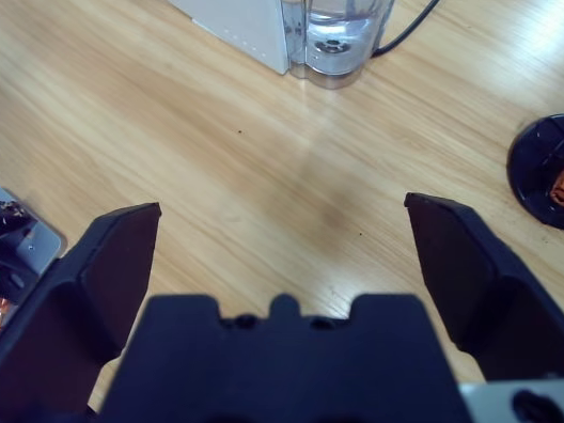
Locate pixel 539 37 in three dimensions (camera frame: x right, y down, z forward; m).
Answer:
(0.261, -0.176, 0.318)

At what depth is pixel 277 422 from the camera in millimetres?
40

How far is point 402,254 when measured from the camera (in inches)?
11.68

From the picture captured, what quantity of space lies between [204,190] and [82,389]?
26.1cm

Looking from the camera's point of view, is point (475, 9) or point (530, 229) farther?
point (475, 9)

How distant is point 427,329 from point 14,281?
0.40 m

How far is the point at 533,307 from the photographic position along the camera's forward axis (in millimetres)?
65

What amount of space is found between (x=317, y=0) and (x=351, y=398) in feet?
0.84

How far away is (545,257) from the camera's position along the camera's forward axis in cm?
28.4

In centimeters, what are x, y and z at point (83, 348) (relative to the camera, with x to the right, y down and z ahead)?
(-4.8, 3.4, 7.6)

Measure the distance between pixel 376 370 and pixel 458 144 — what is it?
31.9cm

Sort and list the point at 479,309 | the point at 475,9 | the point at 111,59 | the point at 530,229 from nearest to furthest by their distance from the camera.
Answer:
the point at 479,309
the point at 530,229
the point at 475,9
the point at 111,59

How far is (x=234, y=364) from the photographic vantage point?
0.05 m

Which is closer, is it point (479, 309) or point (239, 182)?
point (479, 309)

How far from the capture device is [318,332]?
5.1 cm

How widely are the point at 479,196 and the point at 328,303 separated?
17.5cm

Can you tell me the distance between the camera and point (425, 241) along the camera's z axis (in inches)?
4.15

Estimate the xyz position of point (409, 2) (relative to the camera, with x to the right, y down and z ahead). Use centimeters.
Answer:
(13.4, -22.0, 33.7)

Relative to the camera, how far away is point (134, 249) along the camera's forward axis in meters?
0.10

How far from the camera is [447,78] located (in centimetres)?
32.1

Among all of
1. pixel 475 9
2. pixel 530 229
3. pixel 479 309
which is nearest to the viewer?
pixel 479 309

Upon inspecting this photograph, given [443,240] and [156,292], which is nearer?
[443,240]

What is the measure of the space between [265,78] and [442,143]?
0.629ft
